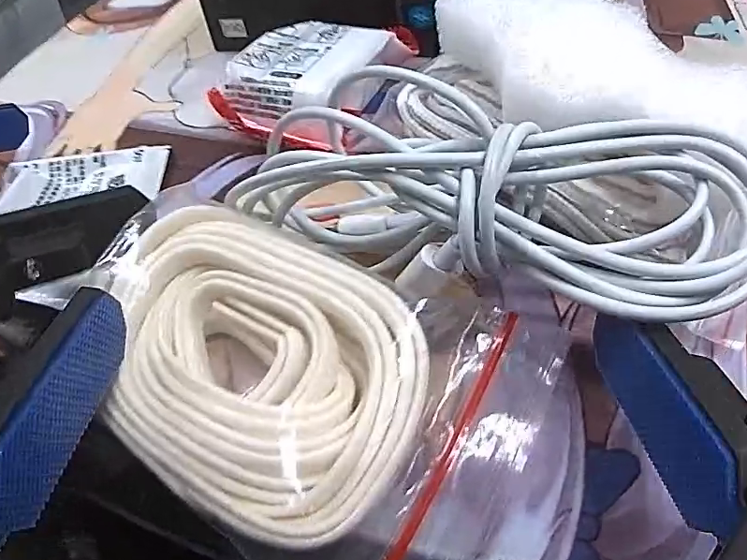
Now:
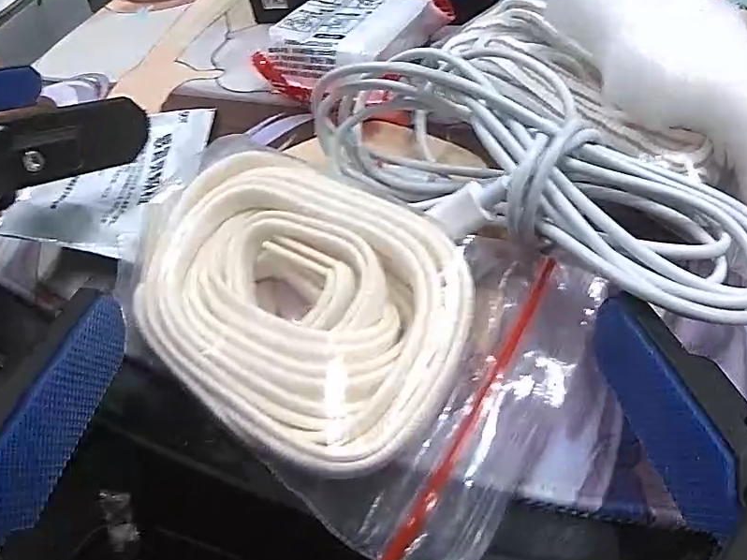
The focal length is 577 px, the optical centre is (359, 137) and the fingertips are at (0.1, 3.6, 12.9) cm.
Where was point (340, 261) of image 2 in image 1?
[291, 327]
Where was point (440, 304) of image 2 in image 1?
[394, 373]
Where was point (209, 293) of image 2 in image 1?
[159, 364]
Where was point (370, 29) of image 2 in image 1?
[329, 66]
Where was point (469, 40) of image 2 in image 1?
[427, 85]
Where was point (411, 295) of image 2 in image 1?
[365, 361]
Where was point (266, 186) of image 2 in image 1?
[212, 246]
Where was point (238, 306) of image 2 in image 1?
[188, 380]
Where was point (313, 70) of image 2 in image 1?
[269, 111]
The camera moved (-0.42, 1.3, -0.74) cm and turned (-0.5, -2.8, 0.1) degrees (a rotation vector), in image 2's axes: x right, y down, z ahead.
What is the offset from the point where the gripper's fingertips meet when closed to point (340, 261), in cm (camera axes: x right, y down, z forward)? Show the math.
Match in image 1: (291, 327)
Lens distortion: too large to triangulate
Depth by eye ≈ 12.9 cm
Right of the camera = (x − centre x) × depth ÷ focal length = (340 − 359) × 12.9 ÷ 577 = -0.4 cm
Down from the camera = (y − centre y) × depth ÷ focal length = (261 − 137) × 12.9 ÷ 577 = 2.8 cm
Offset = (right, down, depth) − fingertips = (-0.4, 2.8, 12.9) − (0.1, 3.6, 12.9) = (-0.5, -0.8, 0.0) cm
Between the fingers? yes
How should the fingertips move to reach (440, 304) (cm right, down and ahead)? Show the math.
Match in image 1: (394, 373)
Lens distortion: too large to triangulate
Depth by eye ≈ 11.4 cm
Right of the camera = (x − centre x) × depth ÷ focal length = (440 − 359) × 11.4 ÷ 577 = 1.6 cm
Down from the camera = (y − centre y) × depth ÷ focal length = (304 − 137) × 11.4 ÷ 577 = 3.3 cm
Offset = (right, down, depth) − fingertips = (1.6, 3.3, 11.4) − (0.1, 3.6, 12.9) = (1.5, -0.3, -1.5) cm
Between the fingers? yes
